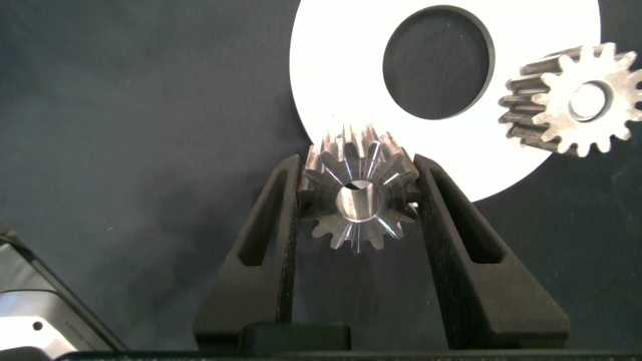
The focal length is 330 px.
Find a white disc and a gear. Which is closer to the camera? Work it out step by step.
White disc: pixel (344, 28), depth ≈ 14.4 cm
Gear: pixel (576, 95), depth ≈ 12.0 cm
Compare the depths: 12.0 < 14.4
Closer: gear
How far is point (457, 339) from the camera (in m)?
0.08
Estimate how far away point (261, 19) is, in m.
0.16
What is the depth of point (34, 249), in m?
0.20
